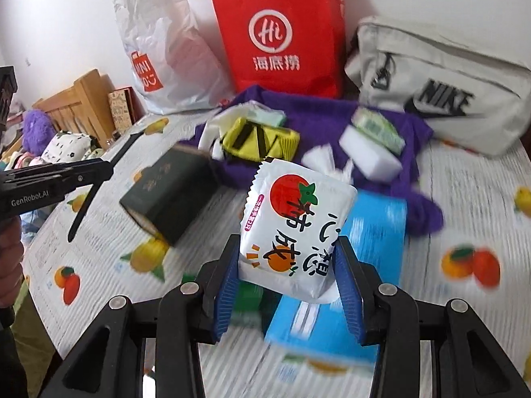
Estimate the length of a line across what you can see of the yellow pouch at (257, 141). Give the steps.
Physical size: about 10.4 cm
Edge pixels: (226, 133), (295, 151)
Apparent size = sqrt((295 - 226)^2 + (151 - 133)^2) = 71 px
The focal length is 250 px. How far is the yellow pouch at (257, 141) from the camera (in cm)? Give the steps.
Distance from the camera = focal length * physical size / apparent size = 250 * 10.4 / 71 = 36.6 cm
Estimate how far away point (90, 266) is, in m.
0.259
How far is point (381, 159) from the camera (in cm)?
27.9
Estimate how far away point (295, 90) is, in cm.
46.5
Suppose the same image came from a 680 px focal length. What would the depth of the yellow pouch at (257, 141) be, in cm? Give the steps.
Distance from the camera = focal length * physical size / apparent size = 680 * 10.4 / 71 = 99.6 cm
